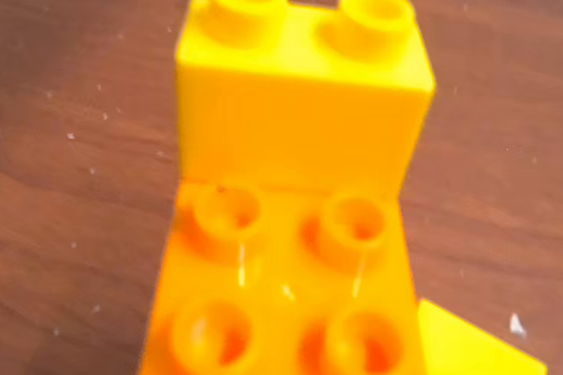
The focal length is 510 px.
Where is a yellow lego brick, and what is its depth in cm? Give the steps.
Position in the image: (306, 86)
Edge pixels: (177, 70), (431, 96)
Apparent span = √((431 − 177)² + (96 − 70)²) = 255 px
Real span ≈ 3.7 cm
Depth = focal length × real span ÷ apparent span = 510 × 3.7 ÷ 255 = 7.4 cm
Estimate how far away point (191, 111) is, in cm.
7.7
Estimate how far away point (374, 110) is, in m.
0.076
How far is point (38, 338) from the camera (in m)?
0.119
